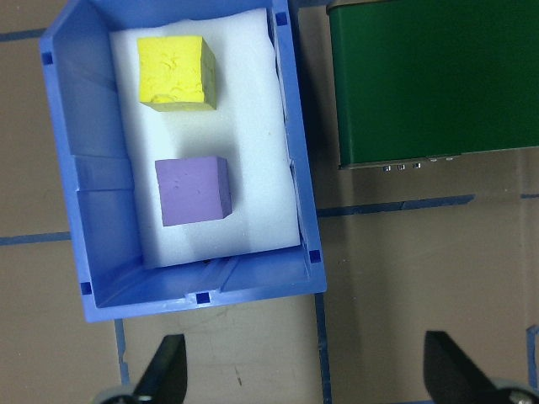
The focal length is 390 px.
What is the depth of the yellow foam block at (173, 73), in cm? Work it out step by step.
Physical size ≈ 7.2 cm
Edge pixels: (140, 74), (214, 72)
Apparent size = √((214 − 140)² + (74 − 72)²) = 74 px
Depth = focal length × physical size ÷ apparent size = 390 × 7.2 ÷ 74 = 37.9 cm
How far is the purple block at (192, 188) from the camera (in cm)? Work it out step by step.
Physical size ≈ 6.6 cm
Edge pixels: (160, 193), (228, 184)
Apparent size = √((228 − 160)² + (193 − 184)²) = 69 px
Depth = focal length × physical size ÷ apparent size = 390 × 6.6 ÷ 69 = 37.3 cm
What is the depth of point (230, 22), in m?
0.406
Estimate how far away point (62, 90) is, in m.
0.320
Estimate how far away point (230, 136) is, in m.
0.413
